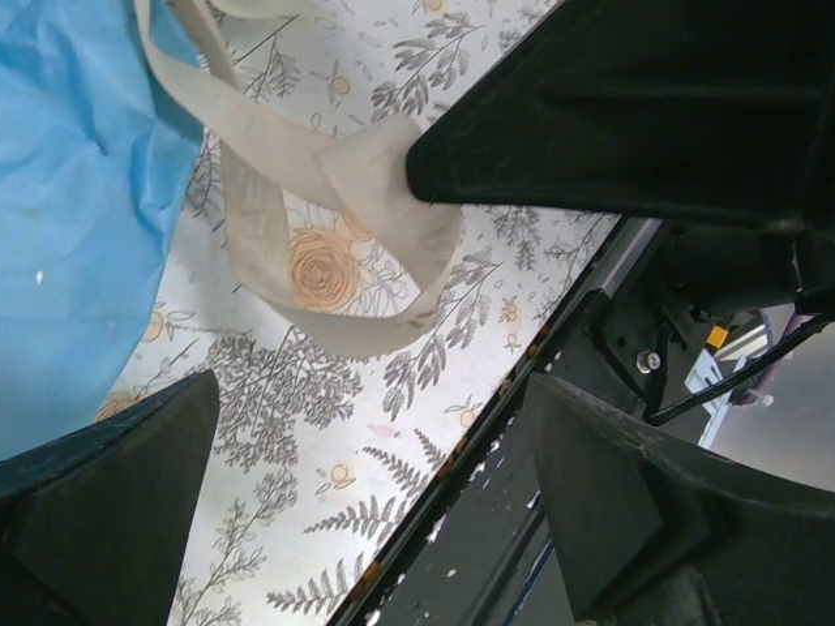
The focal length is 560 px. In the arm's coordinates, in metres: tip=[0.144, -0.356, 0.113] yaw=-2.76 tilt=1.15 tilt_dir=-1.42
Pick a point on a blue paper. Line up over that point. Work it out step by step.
Blue paper: pixel (13, 144)
Where the gripper would land: (264, 410)
Gap right in the picture ~ -0.094 m
Gap up in the picture ~ 0.071 m
Picture right, in the arm's axes = (cos(yaw), sin(yaw)) = (cos(-2.76), sin(-2.76)) = (-0.928, -0.372)
Picture up, in the arm's axes = (-sin(yaw), cos(yaw)) = (0.372, -0.928)
Move = gap right * picture right + gap up * picture up = -0.094 * (-0.928, -0.372) + 0.071 * (0.372, -0.928) = (0.114, -0.031) m
Goal = tip + move = (0.144, -0.356) + (0.114, -0.031) = (0.258, -0.387) m
Distance to move = sqrt(0.114**2 + (-0.031)**2) = 0.118 m
Lined up to begin with (within 0.02 m)? 0.118 >= 0.02, so no
